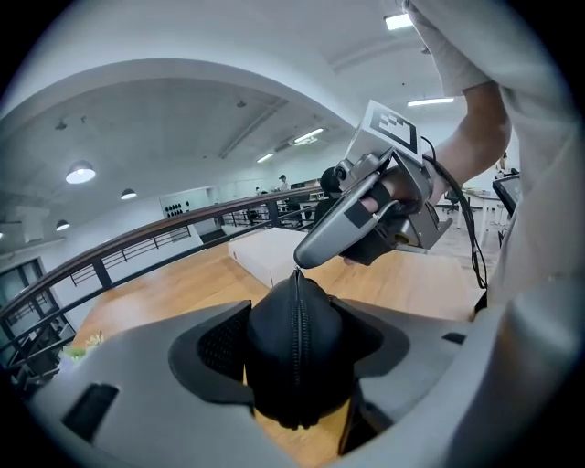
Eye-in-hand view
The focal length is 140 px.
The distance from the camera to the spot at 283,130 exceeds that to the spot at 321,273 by 124.7 inches.
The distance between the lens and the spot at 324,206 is 31.2 inches.
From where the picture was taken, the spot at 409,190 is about 4.1 inches away.
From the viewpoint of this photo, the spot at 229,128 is 116.2 inches away.
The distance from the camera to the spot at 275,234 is 21.7 inches.
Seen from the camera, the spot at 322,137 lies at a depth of 145.2 inches.
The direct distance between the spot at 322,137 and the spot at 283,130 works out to 46.4 inches.
